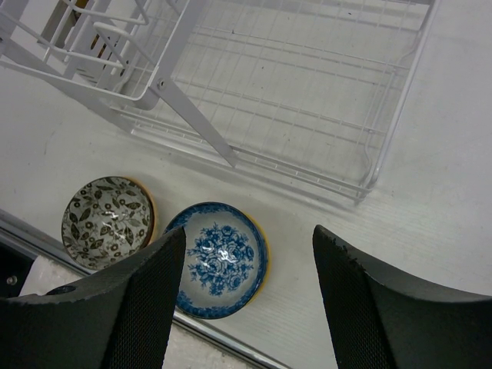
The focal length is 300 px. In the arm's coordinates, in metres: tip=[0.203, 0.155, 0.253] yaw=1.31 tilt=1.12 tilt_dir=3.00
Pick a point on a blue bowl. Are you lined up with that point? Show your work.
Blue bowl: at (218, 257)
Where the gripper would land, going straight down: (297, 246)
Error right in the picture ~ -0.091 m
Error up in the picture ~ -0.014 m
Picture right, in the arm's axes = (cos(yaw), sin(yaw)) = (cos(1.31), sin(1.31)) = (0.258, 0.966)
Picture up, in the arm's axes = (-sin(yaw), cos(yaw)) = (-0.966, 0.258)
Move = error right * picture right + error up * picture up = -0.091 * (0.258, 0.966) + (-0.014) * (-0.966, 0.258) = (-0.010, -0.092) m
Goal = tip + move = (0.203, 0.155) + (-0.010, -0.092) = (0.193, 0.063) m
Distance to move = sqrt((-0.010)**2 + (-0.092)**2) = 0.093 m
Lined up (within 0.02 m)? 0.093 >= 0.02, so no
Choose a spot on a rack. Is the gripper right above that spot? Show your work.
Rack: at (308, 100)
Where the gripper would land, going straight down: (297, 246)
Error right in the picture ~ 0.023 m
Error up in the picture ~ 0.199 m
Picture right, in the arm's axes = (cos(yaw), sin(yaw)) = (cos(1.31), sin(1.31)) = (0.258, 0.966)
Picture up, in the arm's axes = (-sin(yaw), cos(yaw)) = (-0.966, 0.258)
Move = error right * picture right + error up * picture up = 0.023 * (0.258, 0.966) + 0.199 * (-0.966, 0.258) = (-0.186, 0.074) m
Goal = tip + move = (0.203, 0.155) + (-0.186, 0.074) = (0.017, 0.229) m
Distance to move = sqrt((-0.186)**2 + 0.074**2) = 0.200 m
Lined up (within 0.02 m)? 0.200 >= 0.02, so no
